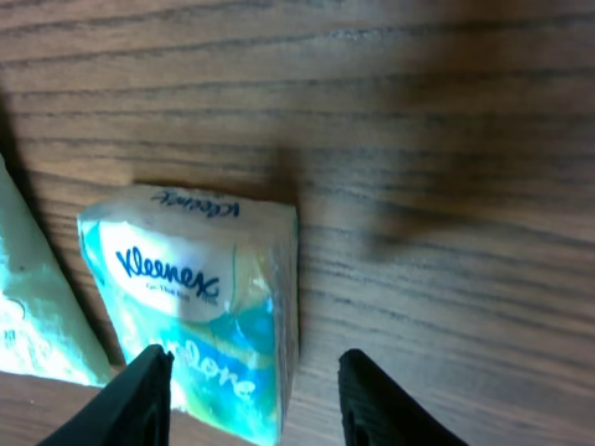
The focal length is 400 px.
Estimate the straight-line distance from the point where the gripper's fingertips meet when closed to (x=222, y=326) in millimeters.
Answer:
14

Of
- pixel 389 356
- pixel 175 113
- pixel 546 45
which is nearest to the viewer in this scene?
pixel 546 45

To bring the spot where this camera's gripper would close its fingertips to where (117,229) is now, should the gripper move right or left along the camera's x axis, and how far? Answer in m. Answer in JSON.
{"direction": "left", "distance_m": 0.036}

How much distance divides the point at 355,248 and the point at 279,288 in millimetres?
26

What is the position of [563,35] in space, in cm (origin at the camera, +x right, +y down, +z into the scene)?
(4.8, -3.4, 7.6)

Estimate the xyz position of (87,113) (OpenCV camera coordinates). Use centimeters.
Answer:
(-6.0, -3.1, 10.9)

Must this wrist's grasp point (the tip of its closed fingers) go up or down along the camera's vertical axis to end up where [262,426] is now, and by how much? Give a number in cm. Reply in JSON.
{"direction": "down", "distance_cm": 2.4}

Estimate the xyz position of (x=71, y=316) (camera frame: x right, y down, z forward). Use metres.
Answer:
(-0.087, 0.036, 0.147)

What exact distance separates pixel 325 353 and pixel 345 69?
0.295 ft

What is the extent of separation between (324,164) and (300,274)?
0.036 meters

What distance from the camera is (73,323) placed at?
147mm

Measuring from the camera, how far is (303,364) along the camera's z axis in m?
0.140

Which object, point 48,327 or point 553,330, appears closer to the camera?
point 553,330

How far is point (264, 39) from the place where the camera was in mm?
88

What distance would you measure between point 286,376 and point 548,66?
0.320 ft

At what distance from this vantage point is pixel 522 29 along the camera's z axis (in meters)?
0.077

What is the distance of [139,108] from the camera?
104 millimetres

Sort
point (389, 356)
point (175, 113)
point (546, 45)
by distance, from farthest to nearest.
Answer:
point (389, 356)
point (175, 113)
point (546, 45)

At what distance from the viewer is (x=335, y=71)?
0.088 metres

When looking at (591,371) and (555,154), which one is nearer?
(555,154)

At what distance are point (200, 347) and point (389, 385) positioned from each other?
0.166 ft

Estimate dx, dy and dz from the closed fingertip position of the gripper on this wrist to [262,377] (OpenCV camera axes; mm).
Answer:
(-1, 6, 9)

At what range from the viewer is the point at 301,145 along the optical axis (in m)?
0.099

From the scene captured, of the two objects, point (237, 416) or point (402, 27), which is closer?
point (402, 27)

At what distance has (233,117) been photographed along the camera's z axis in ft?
0.325

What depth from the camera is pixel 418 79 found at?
0.085m

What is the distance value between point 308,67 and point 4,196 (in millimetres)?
102
